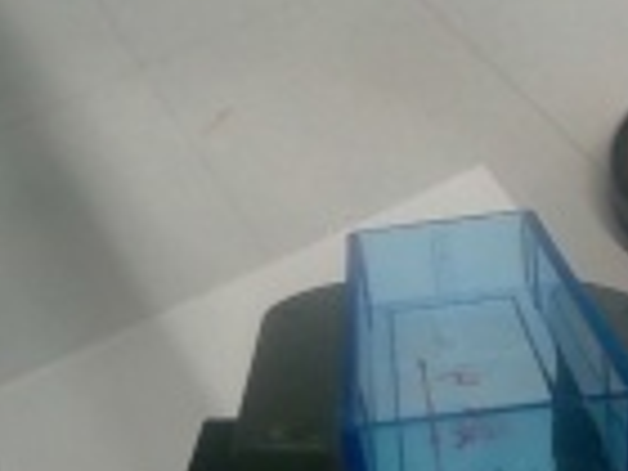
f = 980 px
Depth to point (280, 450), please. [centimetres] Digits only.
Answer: 7.6
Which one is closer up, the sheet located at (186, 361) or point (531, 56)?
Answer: sheet located at (186, 361)
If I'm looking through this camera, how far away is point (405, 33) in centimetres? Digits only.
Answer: 31.9
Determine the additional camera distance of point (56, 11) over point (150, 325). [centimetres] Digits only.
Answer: 10.0
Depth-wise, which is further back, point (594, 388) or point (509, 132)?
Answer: point (509, 132)
